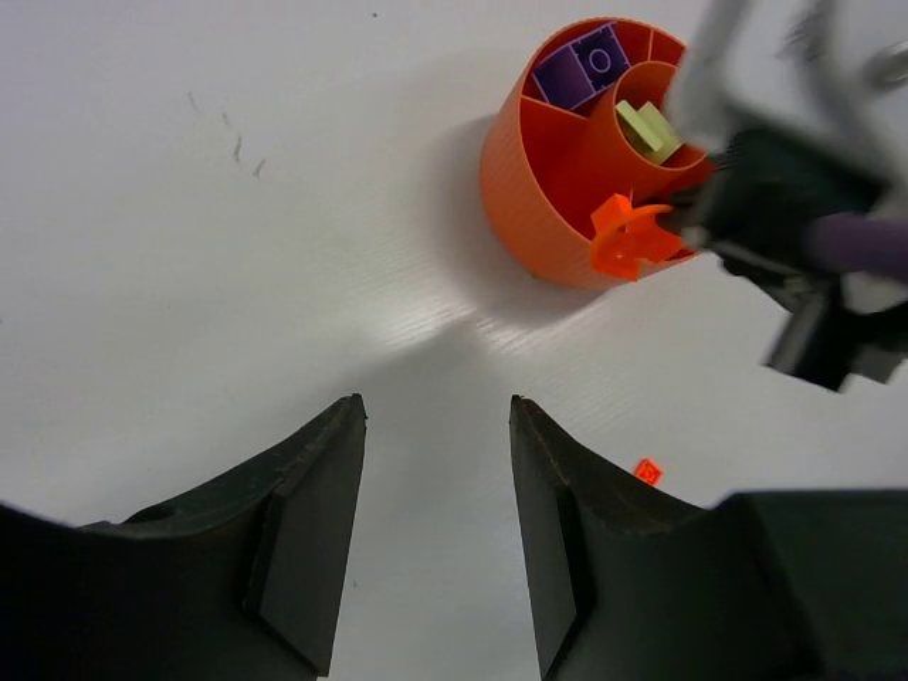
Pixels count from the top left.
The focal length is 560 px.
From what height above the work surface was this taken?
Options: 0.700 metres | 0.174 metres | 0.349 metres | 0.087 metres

0.349 metres

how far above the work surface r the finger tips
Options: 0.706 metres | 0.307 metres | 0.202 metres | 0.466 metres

0.202 metres

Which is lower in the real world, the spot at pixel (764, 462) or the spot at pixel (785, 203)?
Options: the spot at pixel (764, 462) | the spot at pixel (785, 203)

the spot at pixel (764, 462)

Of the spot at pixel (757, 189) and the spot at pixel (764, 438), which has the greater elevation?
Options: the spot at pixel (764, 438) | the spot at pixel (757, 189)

the spot at pixel (757, 189)

